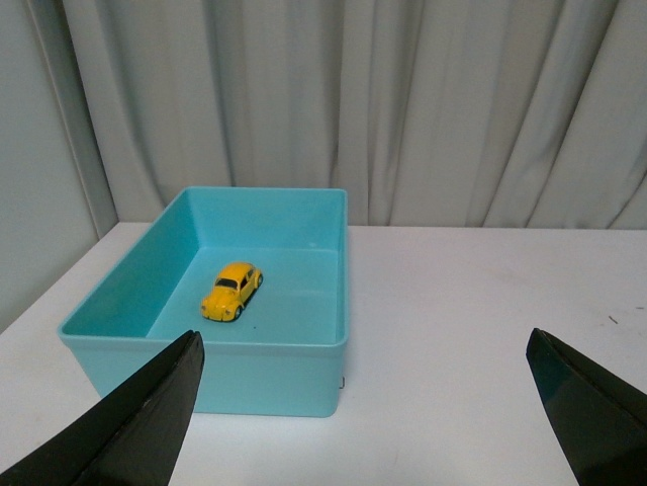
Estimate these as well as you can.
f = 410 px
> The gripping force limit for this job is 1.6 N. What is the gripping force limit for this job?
The gripping force limit is 1.6 N.
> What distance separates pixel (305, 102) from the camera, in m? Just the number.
0.568
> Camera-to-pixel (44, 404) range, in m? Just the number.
0.387
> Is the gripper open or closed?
The gripper is open.
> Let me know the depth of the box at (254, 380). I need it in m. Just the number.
0.345
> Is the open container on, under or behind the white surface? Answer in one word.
On
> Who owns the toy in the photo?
I can't tell from the photo who owns the toy.
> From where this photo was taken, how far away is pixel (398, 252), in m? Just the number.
0.637
